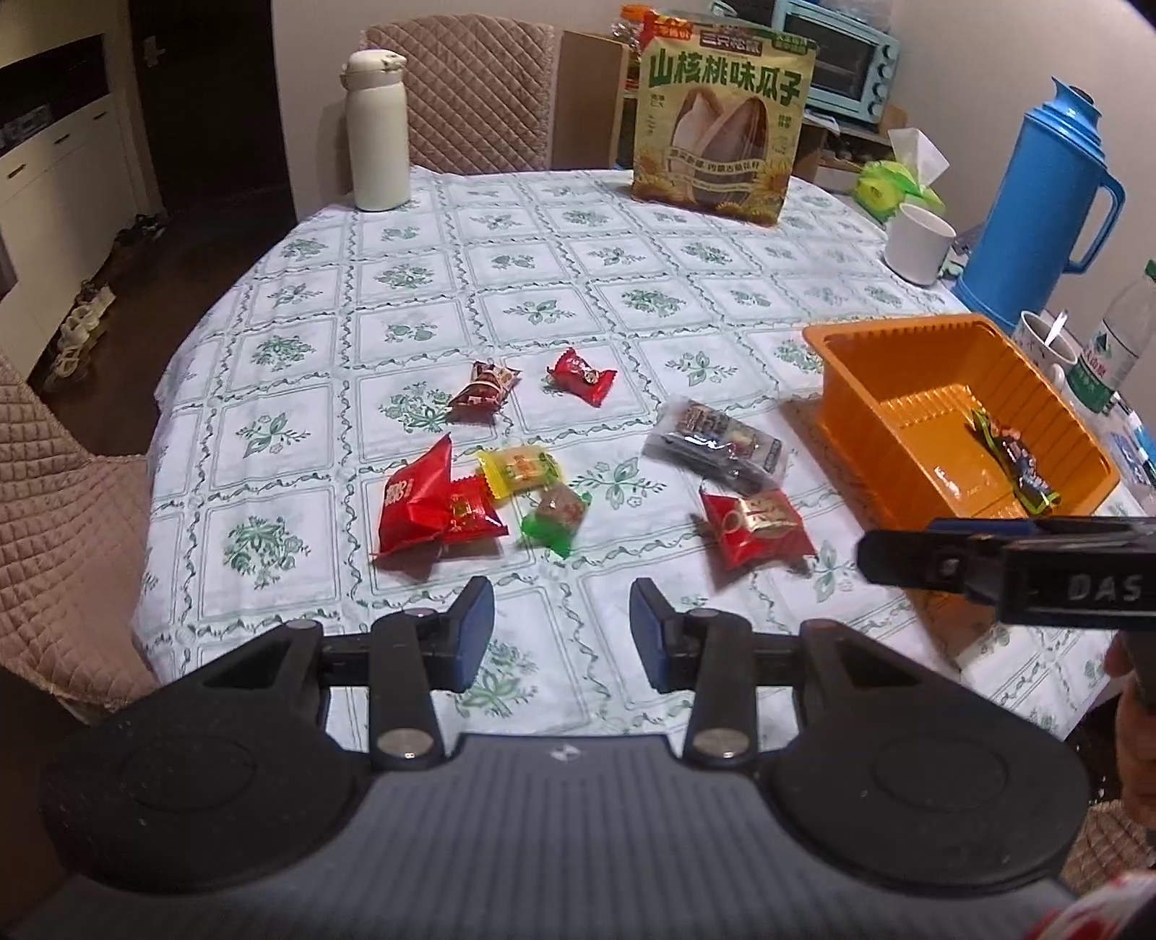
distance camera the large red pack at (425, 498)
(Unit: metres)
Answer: Around 0.255 metres.
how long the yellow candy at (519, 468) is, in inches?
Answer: It's 1.5 inches long.
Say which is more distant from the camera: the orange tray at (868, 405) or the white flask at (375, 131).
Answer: I think the white flask.
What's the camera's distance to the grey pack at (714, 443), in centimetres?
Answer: Estimated at 30.3 centimetres.
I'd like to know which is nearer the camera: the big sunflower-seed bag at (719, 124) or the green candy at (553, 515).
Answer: The closer one is the green candy.
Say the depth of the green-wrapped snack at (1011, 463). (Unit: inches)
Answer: It's 13.0 inches away.
